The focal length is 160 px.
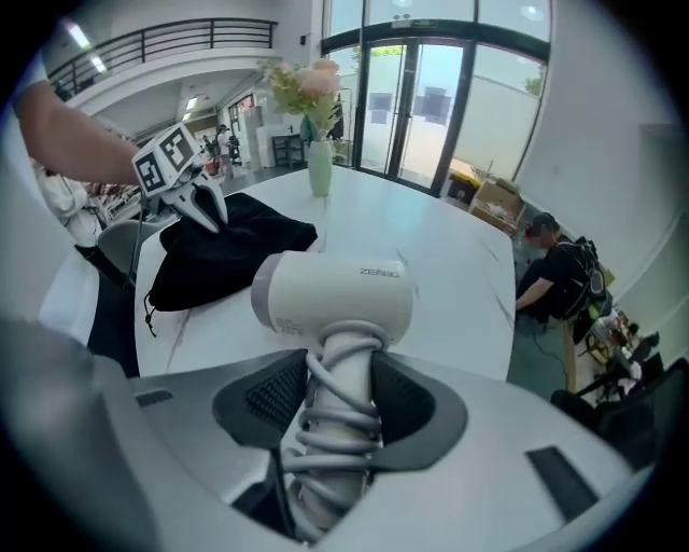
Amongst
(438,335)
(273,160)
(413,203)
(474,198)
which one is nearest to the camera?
(438,335)

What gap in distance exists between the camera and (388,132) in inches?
84.17

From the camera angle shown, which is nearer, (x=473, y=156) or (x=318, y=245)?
(x=318, y=245)

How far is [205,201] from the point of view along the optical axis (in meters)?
0.243

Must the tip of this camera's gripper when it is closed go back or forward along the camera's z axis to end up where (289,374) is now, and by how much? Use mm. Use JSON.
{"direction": "back", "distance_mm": 29}

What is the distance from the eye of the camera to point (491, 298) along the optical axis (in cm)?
19.4

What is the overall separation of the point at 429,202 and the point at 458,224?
4.45 inches

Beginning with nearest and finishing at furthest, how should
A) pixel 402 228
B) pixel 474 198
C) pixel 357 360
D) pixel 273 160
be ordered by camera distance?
pixel 357 360
pixel 402 228
pixel 474 198
pixel 273 160

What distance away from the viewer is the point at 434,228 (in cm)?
31.0

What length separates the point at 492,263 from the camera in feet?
0.809

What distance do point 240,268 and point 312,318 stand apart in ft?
0.491

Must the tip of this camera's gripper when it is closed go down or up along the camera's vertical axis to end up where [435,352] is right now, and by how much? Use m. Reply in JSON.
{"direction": "down", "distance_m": 0.034}

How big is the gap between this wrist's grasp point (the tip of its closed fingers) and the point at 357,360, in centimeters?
2.5

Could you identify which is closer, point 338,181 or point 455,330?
point 455,330

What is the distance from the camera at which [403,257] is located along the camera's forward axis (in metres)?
0.244

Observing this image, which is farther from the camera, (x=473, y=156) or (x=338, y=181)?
(x=473, y=156)

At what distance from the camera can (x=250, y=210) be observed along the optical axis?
12.47 inches

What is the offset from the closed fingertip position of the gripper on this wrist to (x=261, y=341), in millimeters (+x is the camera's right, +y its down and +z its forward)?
(-77, 20, 45)

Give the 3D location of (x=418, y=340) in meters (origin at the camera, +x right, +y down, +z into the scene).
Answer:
(0.083, 0.075, 0.158)

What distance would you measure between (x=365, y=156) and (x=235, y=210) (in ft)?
10.415

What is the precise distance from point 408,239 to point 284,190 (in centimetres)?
35.7

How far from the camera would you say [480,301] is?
0.626ft

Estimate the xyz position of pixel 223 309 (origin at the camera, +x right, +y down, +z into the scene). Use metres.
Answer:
(-0.145, 0.048, 0.171)

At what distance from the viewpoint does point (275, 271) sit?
113mm

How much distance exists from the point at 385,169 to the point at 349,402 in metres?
3.196

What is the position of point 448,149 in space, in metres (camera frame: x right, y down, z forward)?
(1.508, -1.716, 1.730)

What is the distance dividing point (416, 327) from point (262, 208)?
360mm
